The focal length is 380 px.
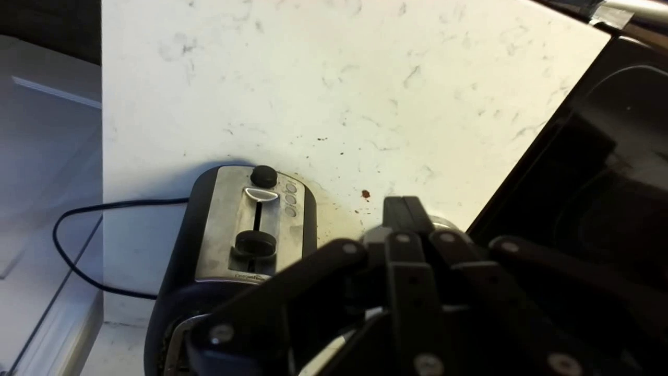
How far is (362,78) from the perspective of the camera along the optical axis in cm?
40.8

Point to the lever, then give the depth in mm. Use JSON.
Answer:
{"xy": [255, 243], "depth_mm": 339}

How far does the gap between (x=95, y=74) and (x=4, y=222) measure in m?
0.689

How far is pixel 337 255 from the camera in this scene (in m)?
0.116

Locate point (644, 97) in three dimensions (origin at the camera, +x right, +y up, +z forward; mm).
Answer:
(366, 108, 455)

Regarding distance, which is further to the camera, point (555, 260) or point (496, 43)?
point (496, 43)

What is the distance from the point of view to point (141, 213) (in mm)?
495

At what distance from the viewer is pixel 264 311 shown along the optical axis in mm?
92

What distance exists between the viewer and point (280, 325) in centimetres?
9.1

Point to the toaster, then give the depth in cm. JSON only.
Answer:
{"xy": [293, 235], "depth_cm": 38.0}

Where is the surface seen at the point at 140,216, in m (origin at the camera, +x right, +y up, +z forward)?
(-0.254, -0.036, 0.498)

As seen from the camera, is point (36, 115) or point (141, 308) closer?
point (141, 308)

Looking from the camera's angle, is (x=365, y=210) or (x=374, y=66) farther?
(x=365, y=210)

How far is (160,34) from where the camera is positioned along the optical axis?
37.2cm

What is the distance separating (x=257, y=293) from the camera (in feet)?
0.325

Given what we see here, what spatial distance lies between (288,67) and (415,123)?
157mm

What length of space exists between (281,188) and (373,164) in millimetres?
120

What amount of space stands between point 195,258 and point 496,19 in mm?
370

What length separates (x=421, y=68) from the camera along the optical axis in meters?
0.407
